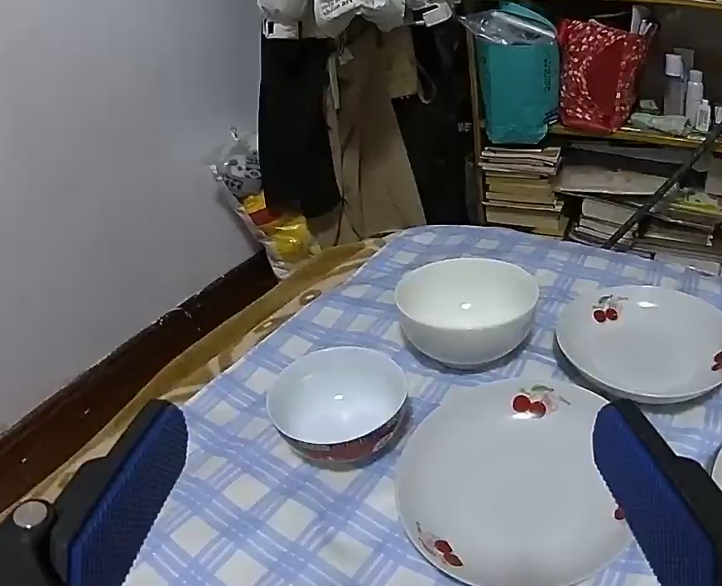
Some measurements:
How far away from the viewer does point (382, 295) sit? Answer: Around 0.604 metres.
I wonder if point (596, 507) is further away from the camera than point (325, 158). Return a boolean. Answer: False
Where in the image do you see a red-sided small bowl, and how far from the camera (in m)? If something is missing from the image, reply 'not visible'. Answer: (339, 404), 0.444 metres
